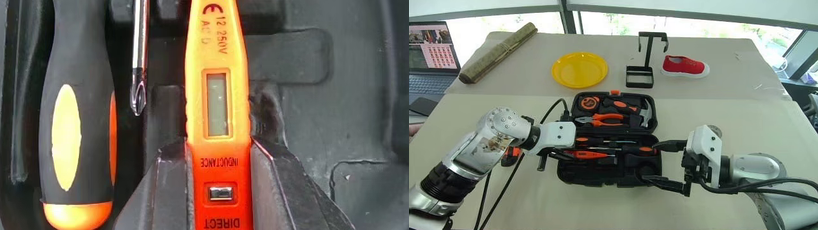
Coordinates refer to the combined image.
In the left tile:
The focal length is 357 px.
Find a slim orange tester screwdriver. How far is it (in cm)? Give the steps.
Location: (212, 49)
Edges: (186, 99), (248, 96)
Span in pixels = sqrt((248 - 186)^2 + (99 - 96)^2) = 62 px
True span ≈ 1.7 cm
Distance from the camera = focal length * true span / span in pixels = 357 * 1.7 / 62 = 9.8 cm
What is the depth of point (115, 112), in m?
0.120
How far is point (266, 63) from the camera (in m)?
0.119
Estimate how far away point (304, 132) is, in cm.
11.5
